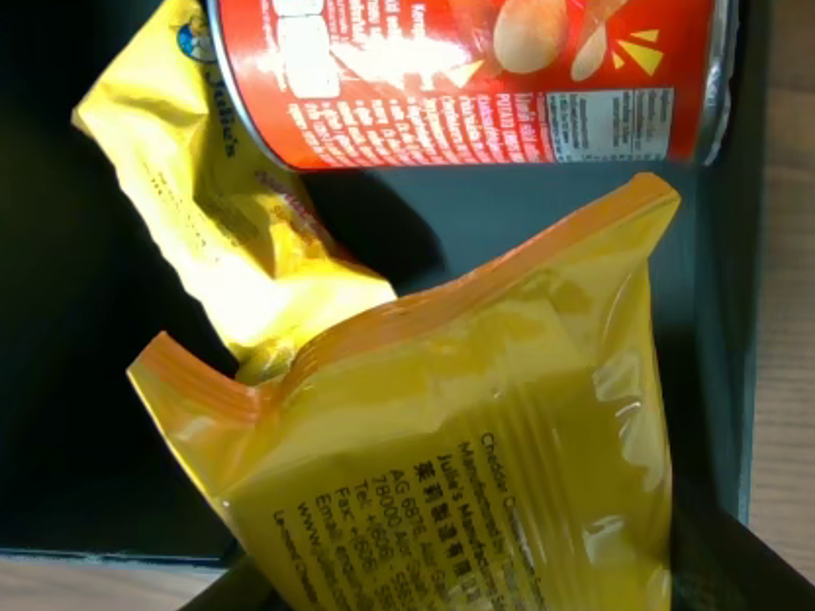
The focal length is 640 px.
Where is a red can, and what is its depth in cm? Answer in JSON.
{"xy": [424, 53], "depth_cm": 12.3}
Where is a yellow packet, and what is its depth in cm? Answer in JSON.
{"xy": [433, 474], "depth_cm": 6.7}
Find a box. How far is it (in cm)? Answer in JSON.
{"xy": [28, 284], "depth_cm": 18.1}
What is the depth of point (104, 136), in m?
0.174
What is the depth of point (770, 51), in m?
0.176
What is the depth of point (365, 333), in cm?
7.4
